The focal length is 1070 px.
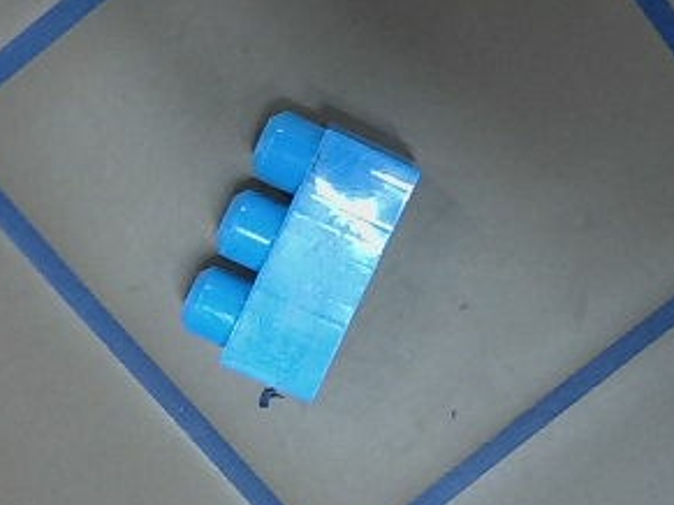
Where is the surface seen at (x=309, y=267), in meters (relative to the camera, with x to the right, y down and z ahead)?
(-0.010, 0.005, 0.383)

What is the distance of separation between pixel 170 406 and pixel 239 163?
100mm

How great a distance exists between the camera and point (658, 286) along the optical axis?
1.369 ft

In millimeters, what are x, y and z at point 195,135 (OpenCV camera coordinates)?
(-53, -44, 405)

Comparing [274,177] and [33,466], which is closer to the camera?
[274,177]

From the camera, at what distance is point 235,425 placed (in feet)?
1.403

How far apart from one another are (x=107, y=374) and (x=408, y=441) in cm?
12.1

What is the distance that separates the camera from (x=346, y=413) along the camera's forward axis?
0.427 metres

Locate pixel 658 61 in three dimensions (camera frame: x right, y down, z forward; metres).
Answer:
(0.122, -0.073, 0.400)

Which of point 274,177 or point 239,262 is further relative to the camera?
point 239,262

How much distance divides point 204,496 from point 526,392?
134 mm

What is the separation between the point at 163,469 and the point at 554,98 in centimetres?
21.0

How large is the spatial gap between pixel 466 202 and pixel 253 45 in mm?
100

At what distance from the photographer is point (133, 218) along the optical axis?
1.348 ft

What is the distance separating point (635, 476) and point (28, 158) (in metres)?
0.268

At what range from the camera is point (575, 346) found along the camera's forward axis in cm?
42.2

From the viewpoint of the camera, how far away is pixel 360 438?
16.89 inches

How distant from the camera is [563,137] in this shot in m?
0.405

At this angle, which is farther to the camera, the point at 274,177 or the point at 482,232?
the point at 482,232

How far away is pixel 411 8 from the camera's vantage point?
0.396 metres

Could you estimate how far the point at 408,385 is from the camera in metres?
0.425
